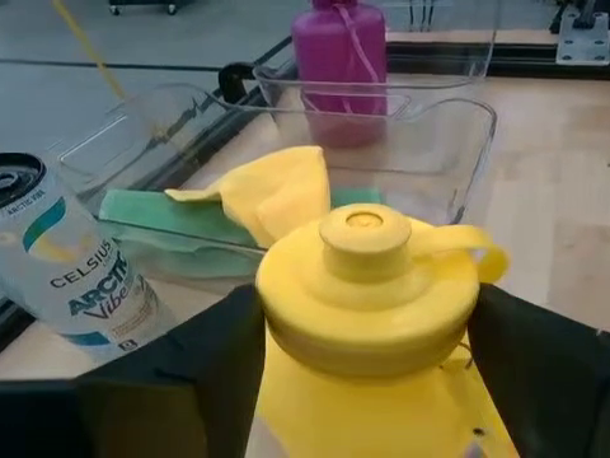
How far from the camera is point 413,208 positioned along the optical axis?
0.340 metres

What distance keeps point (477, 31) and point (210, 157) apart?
0.416 meters

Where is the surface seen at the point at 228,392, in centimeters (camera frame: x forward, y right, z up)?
(7.5, -1.4, -3.0)

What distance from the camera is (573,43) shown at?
0.469m

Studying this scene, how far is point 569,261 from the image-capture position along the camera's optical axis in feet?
0.937

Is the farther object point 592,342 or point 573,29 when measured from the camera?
point 573,29

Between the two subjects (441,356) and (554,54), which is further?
(554,54)

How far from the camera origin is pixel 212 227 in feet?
0.936

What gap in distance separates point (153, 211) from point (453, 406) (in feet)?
0.827

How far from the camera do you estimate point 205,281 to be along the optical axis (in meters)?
0.298

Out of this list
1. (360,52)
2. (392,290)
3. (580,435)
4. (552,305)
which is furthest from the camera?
(360,52)

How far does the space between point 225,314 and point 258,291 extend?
0.68 inches

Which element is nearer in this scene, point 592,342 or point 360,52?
point 592,342

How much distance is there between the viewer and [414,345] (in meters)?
0.087

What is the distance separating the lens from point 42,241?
0.190m

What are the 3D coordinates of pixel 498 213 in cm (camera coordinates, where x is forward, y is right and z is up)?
(32.6, 15.6, 1.3)

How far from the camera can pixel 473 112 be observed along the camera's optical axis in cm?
43.8

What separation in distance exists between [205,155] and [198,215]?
152 millimetres

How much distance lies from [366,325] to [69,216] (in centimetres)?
16.9

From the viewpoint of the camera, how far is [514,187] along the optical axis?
347 mm

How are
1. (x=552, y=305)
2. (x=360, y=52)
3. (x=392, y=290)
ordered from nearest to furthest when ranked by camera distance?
(x=392, y=290)
(x=552, y=305)
(x=360, y=52)

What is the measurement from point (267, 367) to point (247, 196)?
17.2cm

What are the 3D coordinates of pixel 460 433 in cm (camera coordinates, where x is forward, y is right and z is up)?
(11.1, 4.3, -5.6)
